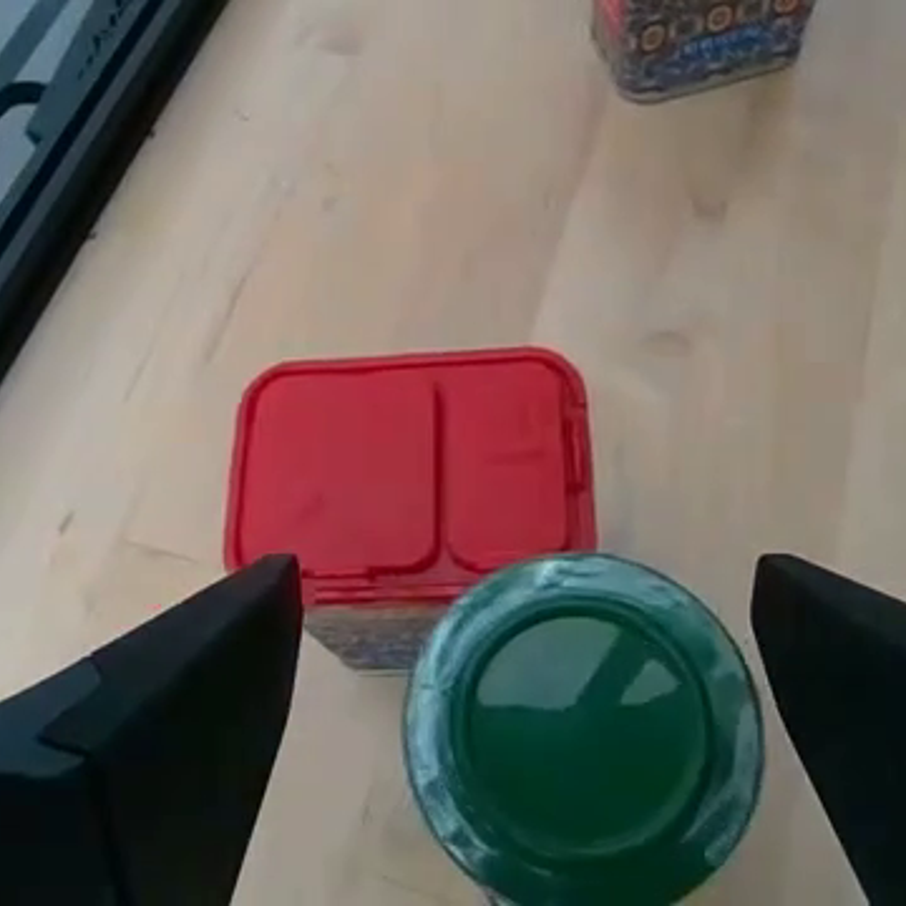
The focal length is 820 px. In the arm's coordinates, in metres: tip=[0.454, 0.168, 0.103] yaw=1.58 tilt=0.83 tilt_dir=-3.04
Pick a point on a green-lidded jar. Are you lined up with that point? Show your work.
Green-lidded jar: pixel (582, 726)
Going straight down, the gripper lands at: (524, 603)
Offset right in the picture: about 0.007 m
Offset up in the picture: about -0.017 m
Picture right, in the arm's axes = (cos(yaw), sin(yaw)) = (cos(1.58), sin(1.58)) = (-0.009, 1.000)
Picture up, in the arm's axes = (-sin(yaw), cos(yaw)) = (-1.000, -0.009)
Move = offset right * picture right + offset up * picture up = 0.007 * (-0.009, 1.000) + (-0.017) * (-1.000, -0.009) = (0.017, 0.007) m
New position = tip + move = (0.454, 0.168) + (0.017, 0.007) = (0.471, 0.175) m
Length of the move = sqrt(0.017^2 + 0.007^2) = 0.018 m
Lined up (within 0.02 m)? 0.018 < 0.02, so yes
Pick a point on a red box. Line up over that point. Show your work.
Red box: pixel (403, 492)
Going straight down, the gripper lands at: (524, 603)
Offset right in the picture: about -0.020 m
Offset up in the picture: about 0.026 m
Picture right, in the arm's axes = (cos(yaw), sin(yaw)) = (cos(1.58), sin(1.58)) = (-0.009, 1.000)
Picture up, in the arm's axes = (-sin(yaw), cos(yaw)) = (-1.000, -0.009)
Move = offset right * picture right + offset up * picture up = -0.020 * (-0.009, 1.000) + 0.026 * (-1.000, -0.009) = (-0.026, -0.020) m
New position = tip + move = (0.454, 0.168) + (-0.026, -0.020) = (0.428, 0.148) m
Length of the move = sqrt((-0.026)^2 + (-0.020)^2) = 0.033 m
Lined up to begin with (within 0.02 m)? 0.033 >= 0.02, so no
